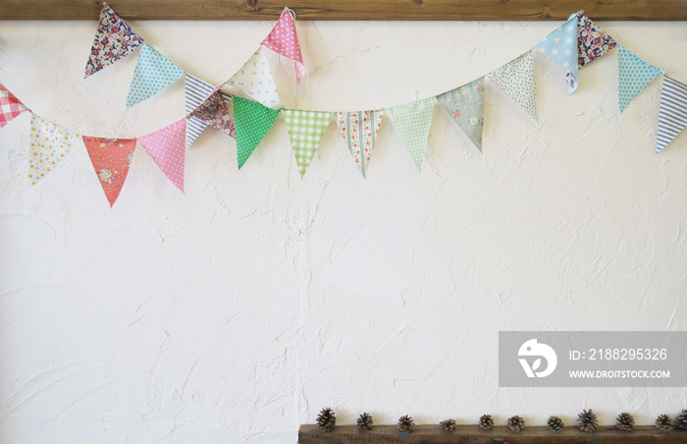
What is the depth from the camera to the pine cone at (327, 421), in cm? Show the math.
Edge pixels: (326, 407), (326, 432)
Actual size parallel to the image plane ≈ 6.3 cm
Size in the image = 432 − 407 = 25 px
Focal length ≈ 480 px
Depth = focal length × actual size / size in the image = 480 × 6.3 / 25 = 121.0 cm
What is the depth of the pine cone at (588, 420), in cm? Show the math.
Edge pixels: (587, 408), (587, 432)
Actual size parallel to the image plane ≈ 6.2 cm
Size in the image = 432 − 408 = 24 px
Depth = focal length × actual size / size in the image = 480 × 6.2 / 24 = 124.0 cm
